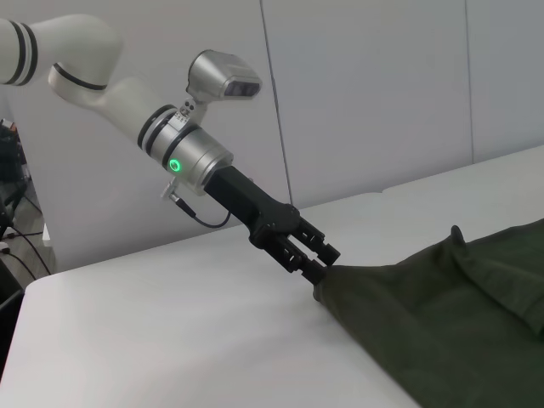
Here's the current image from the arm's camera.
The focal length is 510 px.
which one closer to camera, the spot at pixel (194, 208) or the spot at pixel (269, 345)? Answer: The spot at pixel (269, 345) is in front.
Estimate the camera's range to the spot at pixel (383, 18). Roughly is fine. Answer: Its depth is about 88 cm.
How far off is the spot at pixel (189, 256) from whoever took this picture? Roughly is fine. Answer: It's 77 cm away.
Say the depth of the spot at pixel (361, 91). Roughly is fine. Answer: It's roughly 90 cm from the lens.
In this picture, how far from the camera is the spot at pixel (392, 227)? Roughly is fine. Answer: Maybe 74 cm.
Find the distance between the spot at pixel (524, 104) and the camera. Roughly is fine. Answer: It's 102 cm away.
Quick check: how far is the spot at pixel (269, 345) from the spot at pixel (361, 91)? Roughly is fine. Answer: roughly 55 cm
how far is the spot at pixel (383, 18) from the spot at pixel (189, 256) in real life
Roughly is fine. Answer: I get 52 cm.
